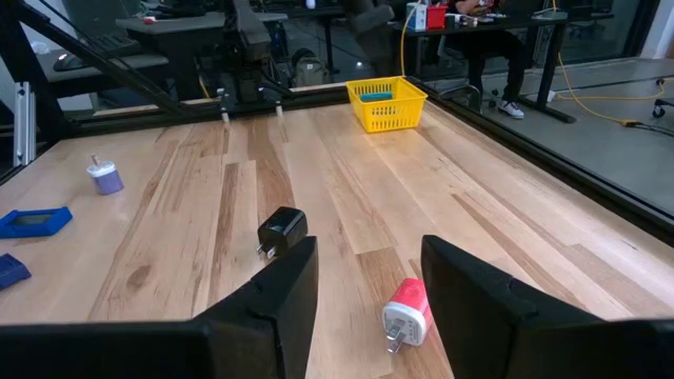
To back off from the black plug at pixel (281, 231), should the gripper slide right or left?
right
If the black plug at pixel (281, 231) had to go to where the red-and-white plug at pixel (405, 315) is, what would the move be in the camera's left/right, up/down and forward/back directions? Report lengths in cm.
9.6cm to the right; 4.4cm down; 8.8cm back
